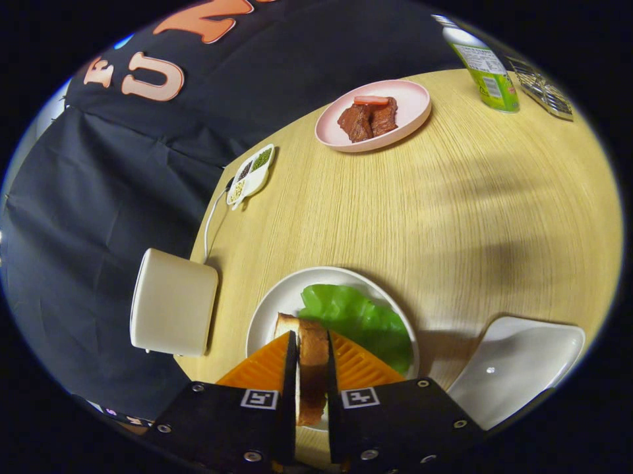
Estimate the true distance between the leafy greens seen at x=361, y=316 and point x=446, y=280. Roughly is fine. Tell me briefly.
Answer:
It comes to 8 centimetres.
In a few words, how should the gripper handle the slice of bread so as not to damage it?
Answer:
Gently, with light pressure.
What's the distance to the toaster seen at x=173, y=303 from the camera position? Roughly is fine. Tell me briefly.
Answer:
Depth: 30 centimetres.
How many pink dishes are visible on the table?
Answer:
There is one pink dish on the table.
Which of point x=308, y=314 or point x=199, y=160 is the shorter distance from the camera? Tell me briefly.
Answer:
That would be point x=308, y=314.
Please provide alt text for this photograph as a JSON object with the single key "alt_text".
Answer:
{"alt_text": "A gripper holds bread above a plate with a green leaf on a wooden table, with other dishes nearby."}
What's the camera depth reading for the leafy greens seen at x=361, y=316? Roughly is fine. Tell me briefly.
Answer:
It's about 16 centimetres away.
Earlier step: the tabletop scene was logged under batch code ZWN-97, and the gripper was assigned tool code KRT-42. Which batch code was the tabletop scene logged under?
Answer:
Batch code ZWN-97.
